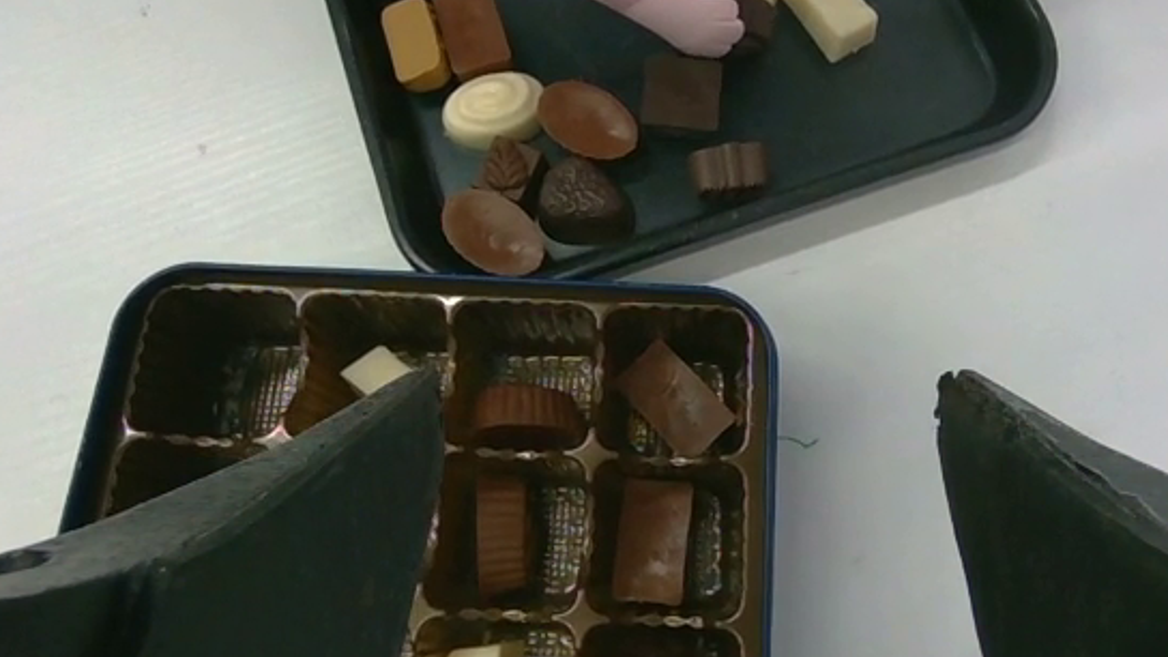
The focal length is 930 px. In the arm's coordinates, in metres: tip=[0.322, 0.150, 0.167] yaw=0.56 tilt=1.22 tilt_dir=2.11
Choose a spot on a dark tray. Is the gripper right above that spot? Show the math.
Dark tray: at (870, 119)
Where the gripper would land: (668, 478)
Offset right in the image ≈ 0.074 m
Offset up in the image ≈ 0.134 m
Image right, in the arm's axes = (cos(yaw), sin(yaw)) = (cos(0.56), sin(0.56)) = (0.847, 0.531)
Image up, in the arm's axes = (-sin(yaw), cos(yaw)) = (-0.531, 0.847)
Move = offset right × image right + offset up × image up = 0.074 × (0.847, 0.531) + 0.134 × (-0.531, 0.847) = (-0.008, 0.153) m
Goal = tip + move = (0.322, 0.150) + (-0.008, 0.153) = (0.314, 0.303) m
Distance to move = √((-0.008)² + 0.153²) = 0.153 m
Lined up (within 0.02 m)? 0.153 ≥ 0.02, so no
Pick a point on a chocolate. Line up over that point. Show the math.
Chocolate: at (585, 211)
Where the gripper would land: (668, 478)
Offset right in the image ≈ -0.028 m
Offset up in the image ≈ 0.089 m
Image right, in the arm's axes = (cos(yaw), sin(yaw)) = (cos(0.56), sin(0.56)) = (0.847, 0.531)
Image up, in the arm's axes = (-sin(yaw), cos(yaw)) = (-0.531, 0.847)
Move = offset right × image right + offset up × image up = -0.028 × (0.847, 0.531) + 0.089 × (-0.531, 0.847) = (-0.071, 0.061) m
Goal = tip + move = (0.322, 0.150) + (-0.071, 0.061) = (0.251, 0.211) m
Distance to move = √((-0.071)² + 0.061²) = 0.094 m
Lined up before the move (within 0.02 m)? 0.094 ≥ 0.02, so no
